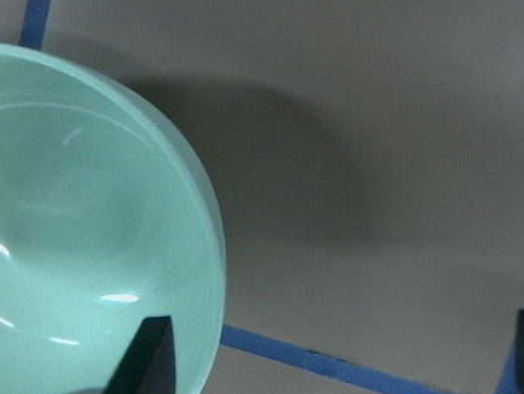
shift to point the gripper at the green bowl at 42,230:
left by 11.7 cm; up by 0.7 cm
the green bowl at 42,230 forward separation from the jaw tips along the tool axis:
6.9 cm
